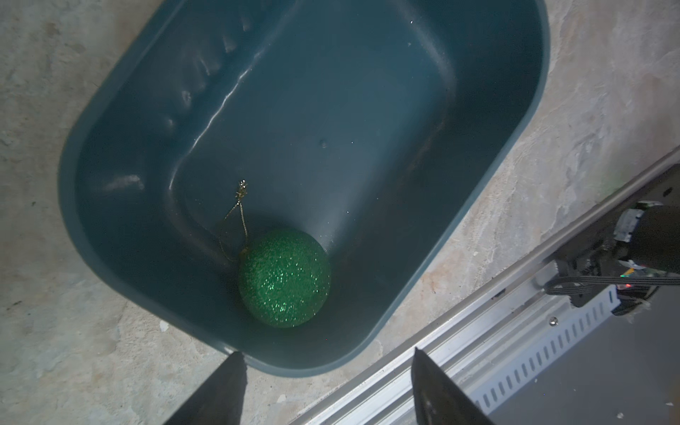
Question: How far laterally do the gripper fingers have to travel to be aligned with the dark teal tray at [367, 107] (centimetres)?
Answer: 2.7 centimetres right to line up with the dark teal tray.

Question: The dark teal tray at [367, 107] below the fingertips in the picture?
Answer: No.

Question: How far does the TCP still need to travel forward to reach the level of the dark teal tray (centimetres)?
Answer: It's 13.4 centimetres.

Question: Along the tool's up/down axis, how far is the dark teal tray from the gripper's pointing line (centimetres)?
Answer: It's 8.0 centimetres up.

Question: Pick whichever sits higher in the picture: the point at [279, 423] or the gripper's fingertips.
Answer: In the picture, the gripper's fingertips appear higher than the point at [279, 423].

